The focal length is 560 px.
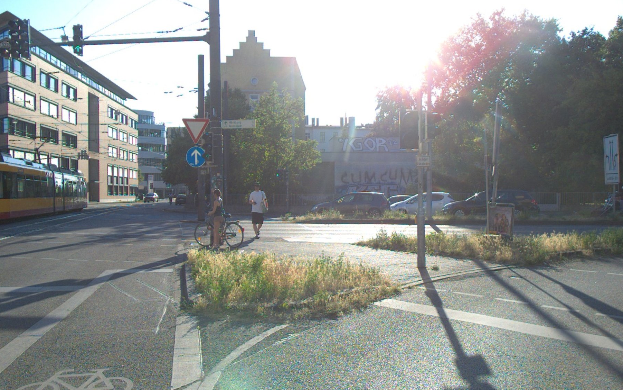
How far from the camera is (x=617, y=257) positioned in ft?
43.7

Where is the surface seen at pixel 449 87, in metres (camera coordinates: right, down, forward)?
(16.07, -12.02, 65.12)

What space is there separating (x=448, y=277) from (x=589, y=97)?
1540 inches

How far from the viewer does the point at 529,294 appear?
340 inches

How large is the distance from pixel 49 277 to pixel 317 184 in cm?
4685

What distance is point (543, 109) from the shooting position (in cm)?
4679

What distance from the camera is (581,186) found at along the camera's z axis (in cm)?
4410

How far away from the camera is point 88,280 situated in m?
10.1

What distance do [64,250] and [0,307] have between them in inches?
308

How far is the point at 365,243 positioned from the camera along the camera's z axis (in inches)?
651

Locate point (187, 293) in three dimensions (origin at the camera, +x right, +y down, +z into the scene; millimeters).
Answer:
(-1973, 1494, 8917)

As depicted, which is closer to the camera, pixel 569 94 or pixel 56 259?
pixel 56 259

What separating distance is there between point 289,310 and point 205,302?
1098mm

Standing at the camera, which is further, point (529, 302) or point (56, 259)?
point (56, 259)

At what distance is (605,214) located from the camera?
78.6ft

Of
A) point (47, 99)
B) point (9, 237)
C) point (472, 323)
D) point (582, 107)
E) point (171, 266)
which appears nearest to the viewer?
point (472, 323)

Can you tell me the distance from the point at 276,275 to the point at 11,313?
350 centimetres

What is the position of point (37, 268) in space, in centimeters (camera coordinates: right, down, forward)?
(-568, 145, 1161)

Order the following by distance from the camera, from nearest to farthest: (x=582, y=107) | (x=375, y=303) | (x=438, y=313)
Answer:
(x=438, y=313) → (x=375, y=303) → (x=582, y=107)

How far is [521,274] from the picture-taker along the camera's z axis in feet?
35.2

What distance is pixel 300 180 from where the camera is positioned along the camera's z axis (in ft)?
170

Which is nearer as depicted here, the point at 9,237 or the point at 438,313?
the point at 438,313

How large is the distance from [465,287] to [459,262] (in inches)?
122
